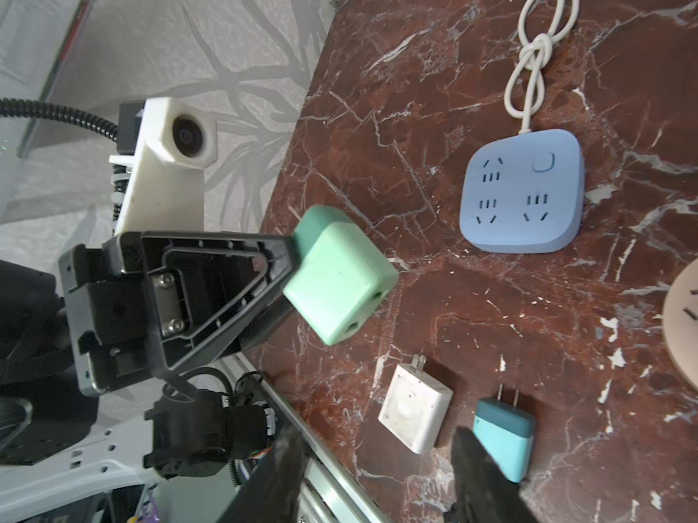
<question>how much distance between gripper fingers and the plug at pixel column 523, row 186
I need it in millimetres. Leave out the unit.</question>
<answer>251</answer>
